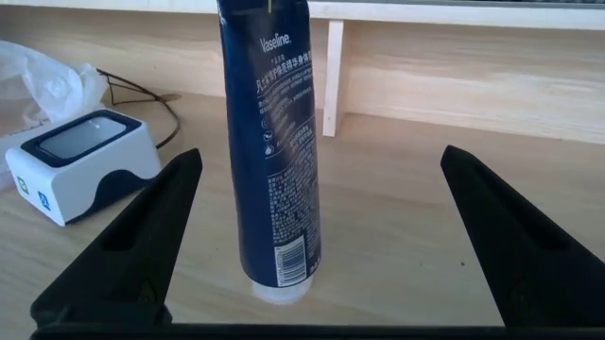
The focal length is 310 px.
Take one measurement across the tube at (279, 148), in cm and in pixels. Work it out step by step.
Real size ≈ 4.7 cm
Edges: (229, 153), (316, 146)
Size in the image = √((316 − 229)² + (153 − 146)²) = 87 px
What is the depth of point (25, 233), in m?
0.28
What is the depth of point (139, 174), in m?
0.33
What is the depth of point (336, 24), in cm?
37.2
